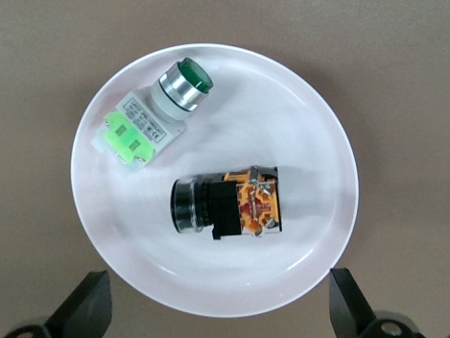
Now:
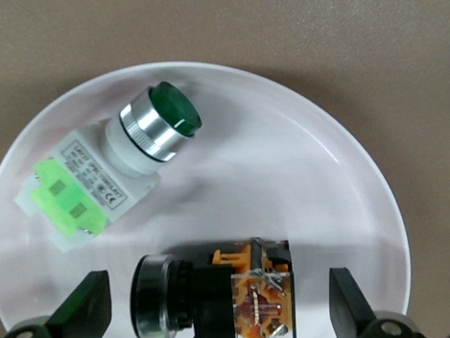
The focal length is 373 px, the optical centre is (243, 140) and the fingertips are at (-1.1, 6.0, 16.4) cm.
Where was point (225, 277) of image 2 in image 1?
[232, 187]
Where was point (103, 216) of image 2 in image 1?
[151, 148]
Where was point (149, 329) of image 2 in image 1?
[184, 225]
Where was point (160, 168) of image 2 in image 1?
[187, 117]
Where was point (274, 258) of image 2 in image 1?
[266, 175]
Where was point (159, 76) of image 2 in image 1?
[183, 54]
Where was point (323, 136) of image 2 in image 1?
[297, 91]
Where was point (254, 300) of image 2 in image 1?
[252, 202]
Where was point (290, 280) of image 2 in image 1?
[275, 186]
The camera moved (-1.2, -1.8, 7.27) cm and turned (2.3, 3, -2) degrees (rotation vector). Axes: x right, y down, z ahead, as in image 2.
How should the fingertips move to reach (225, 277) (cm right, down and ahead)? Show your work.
Match in image 1: (232, 187)
Lens distortion: small
Without the rotation = (232, 187) rotated by (-2.3, -3, 2) degrees = (210, 202)
Disparity in y = 202 - 277 = -75 px
Pixels from centre = 202 - 140 = 62 px
Depth = (focal length * move down - pixels from centre * move ahead) / disparity = (373 * (-1.8) - 62 * 7.27) / (-75) = (-671.4 - 450.74) / (-75) = -1122.14 / (-75) = 15.0 cm
Right of the camera = (x - centre x) * depth / focal length = (225 - 243) * 15.0 / 373 = -0.7 cm
Down from the camera = (y - centre y) * depth / focal length = (277 - 140) * 15.0 / 373 = 5.5 cm
From the fingertips = (right, down, depth) - fingertips = (-0.7, 5.5, 15.0) - (-1.1, 6.0, 16.4) = (0.4, -0.5, -1.4) cm
Between the fingers? yes
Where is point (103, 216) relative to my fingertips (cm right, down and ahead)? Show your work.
Match in image 1: (151, 148)
Lens distortion: small
Without the rotation = (151, 148) rotated by (-2.3, -3, 2) degrees = (129, 160)
Disparity in y = 160 - 216 = -56 px
Pixels from centre = 160 - 140 = 20 px
Depth = (focal length * move down - pixels from centre * move ahead) / disparity = (373 * (-1.8) - 20 * 7.27) / (-56) = (-671.4 - 145.4) / (-56) = -816.8 / (-56) = 14.6 cm
Right of the camera = (x - centre x) * depth / focal length = (103 - 243) * 14.6 / 373 = -5.5 cm
Down from the camera = (y - centre y) * depth / focal length = (216 - 140) * 14.6 / 373 = 3.0 cm
From the fingertips = (right, down, depth) - fingertips = (-5.5, 3.0, 14.6) - (-1.1, 6.0, 16.4) = (-4.4, -3.0, -1.8) cm
Between the fingers? no
